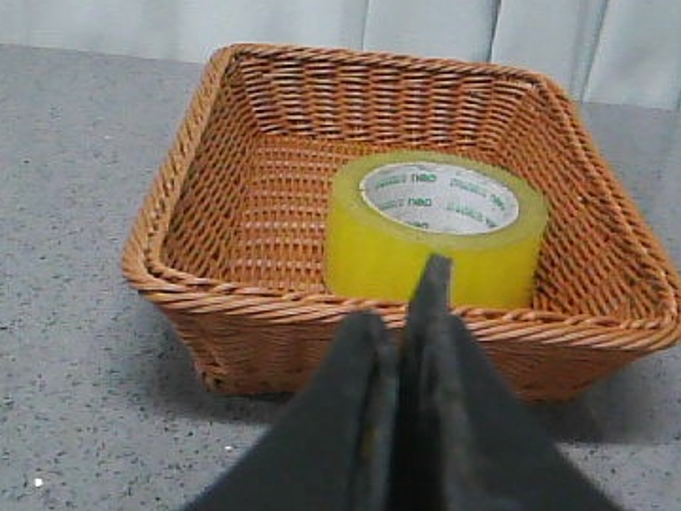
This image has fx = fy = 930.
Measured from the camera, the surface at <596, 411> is 17 in away.
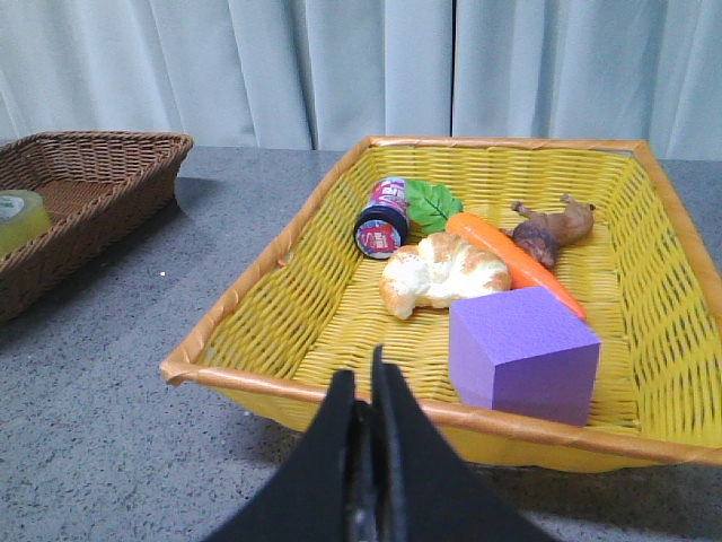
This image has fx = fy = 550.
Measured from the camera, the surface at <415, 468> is 3 in away.
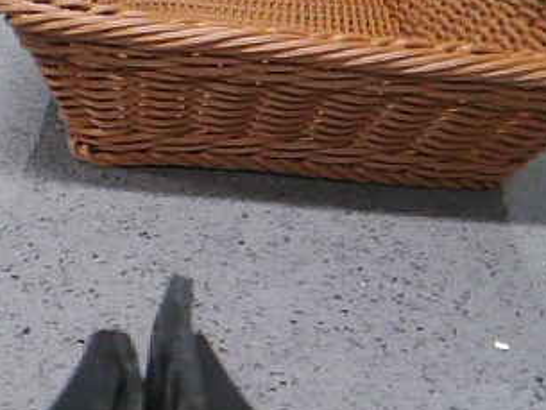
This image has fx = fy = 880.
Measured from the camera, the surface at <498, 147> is 13 in away.
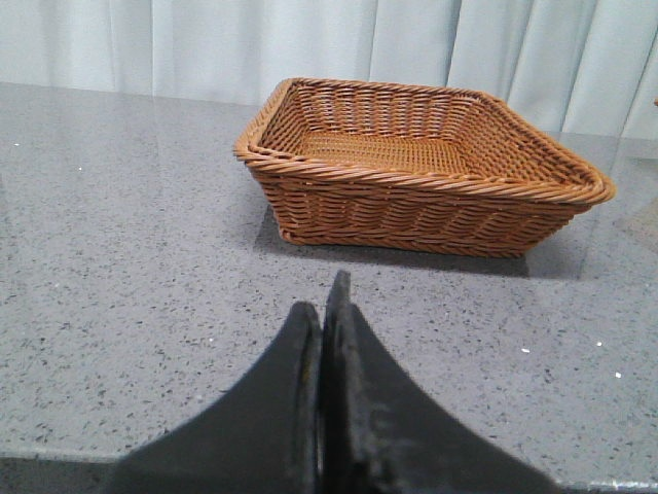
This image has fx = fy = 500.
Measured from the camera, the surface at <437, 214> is 12 in away.
